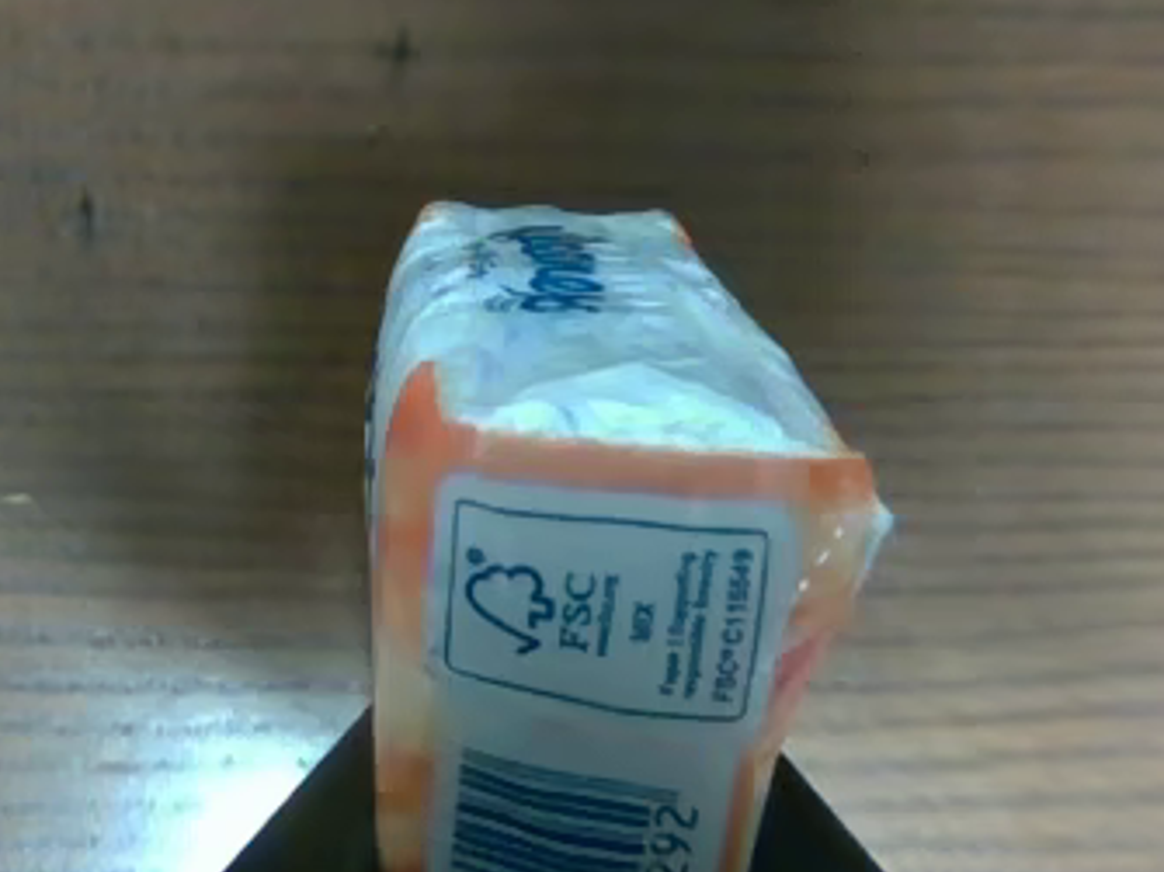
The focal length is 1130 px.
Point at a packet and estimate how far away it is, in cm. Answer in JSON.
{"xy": [627, 515], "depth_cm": 5.8}
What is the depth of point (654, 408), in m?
0.064
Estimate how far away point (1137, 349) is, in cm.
13.6
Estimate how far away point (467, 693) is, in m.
0.062
